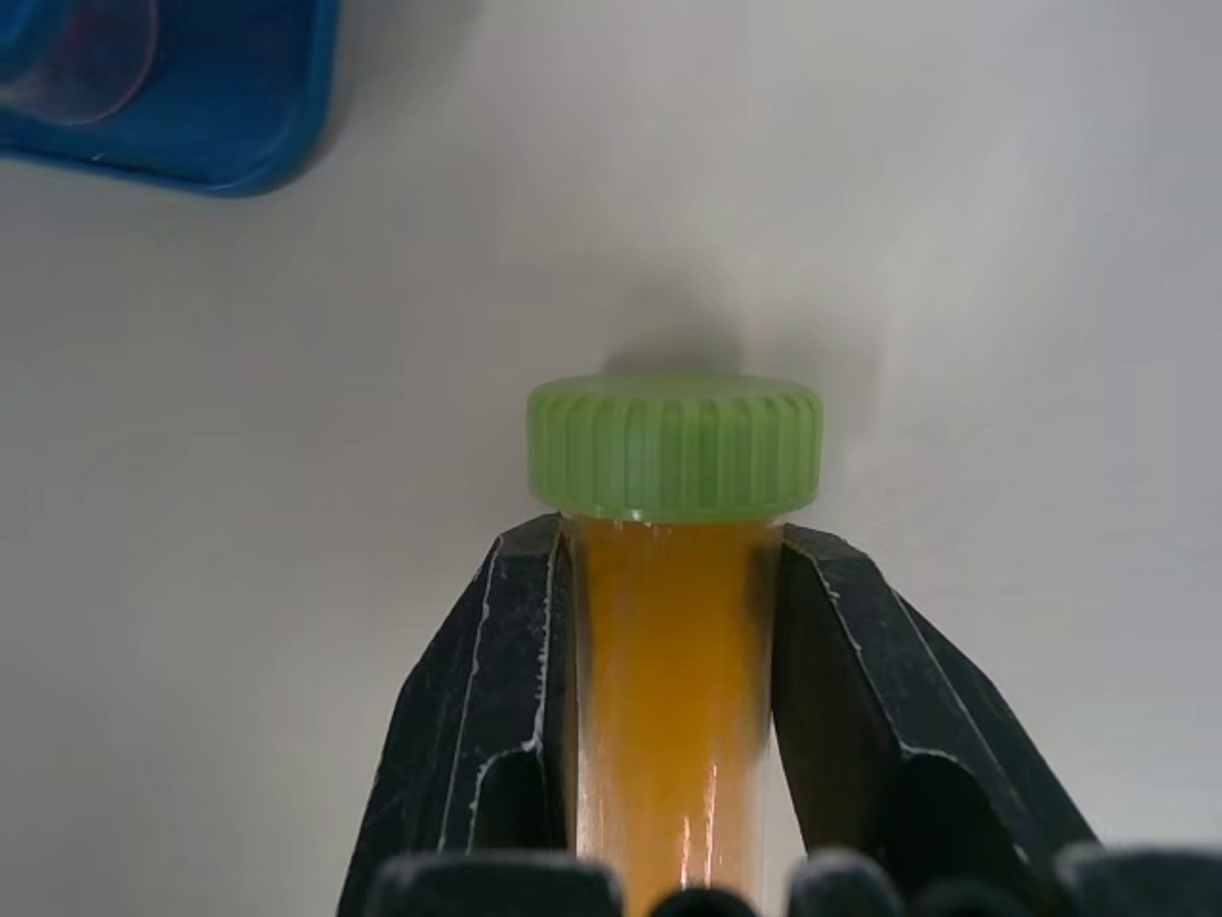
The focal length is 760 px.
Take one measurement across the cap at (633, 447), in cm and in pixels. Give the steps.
Actual size ≈ 3.3 cm
Opposite edges: (527, 447), (821, 447)
Size in pixels = 821 − 527 = 294 px
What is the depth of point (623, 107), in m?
0.108
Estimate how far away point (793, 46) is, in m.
0.103
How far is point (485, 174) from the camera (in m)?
0.113
